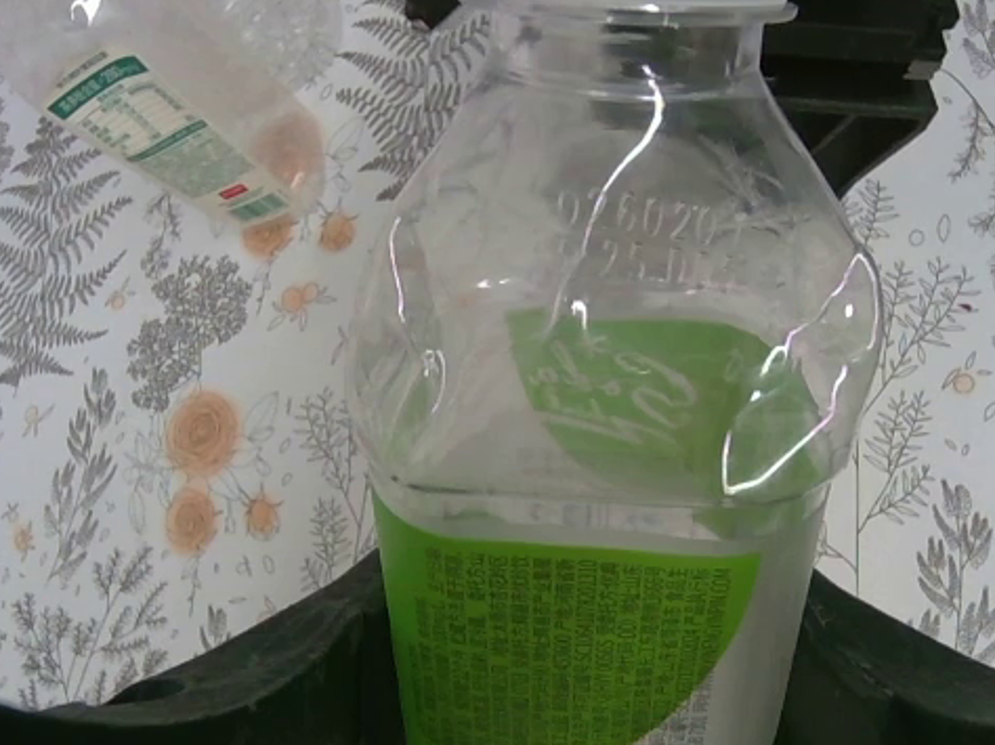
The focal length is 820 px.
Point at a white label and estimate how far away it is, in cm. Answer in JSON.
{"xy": [110, 97], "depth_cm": 30.1}
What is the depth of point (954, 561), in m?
0.308
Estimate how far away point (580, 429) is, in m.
0.077
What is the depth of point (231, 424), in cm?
39.1
